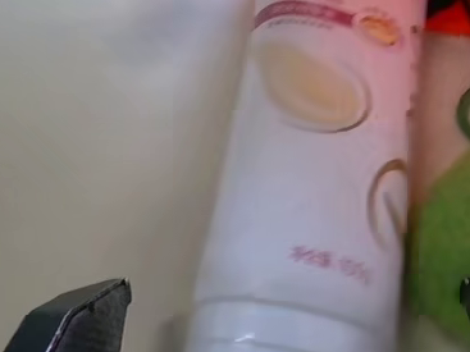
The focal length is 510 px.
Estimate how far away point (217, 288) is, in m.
0.104
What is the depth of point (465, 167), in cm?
12.1
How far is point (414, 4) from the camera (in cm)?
14.2
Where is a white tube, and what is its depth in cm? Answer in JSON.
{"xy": [293, 329], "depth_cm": 9.9}
